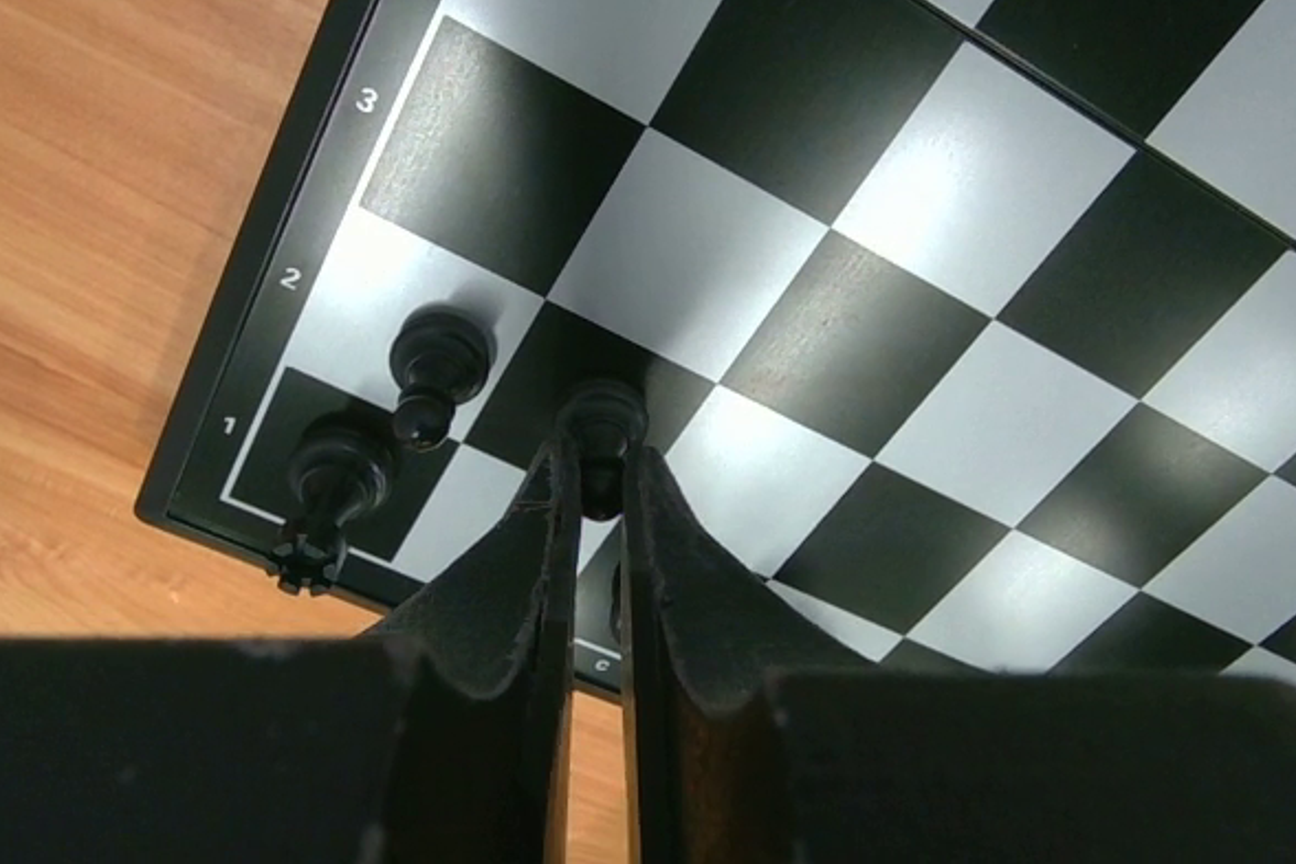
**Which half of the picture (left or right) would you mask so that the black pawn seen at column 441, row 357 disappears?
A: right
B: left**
B: left

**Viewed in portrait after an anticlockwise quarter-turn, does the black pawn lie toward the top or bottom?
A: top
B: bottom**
B: bottom

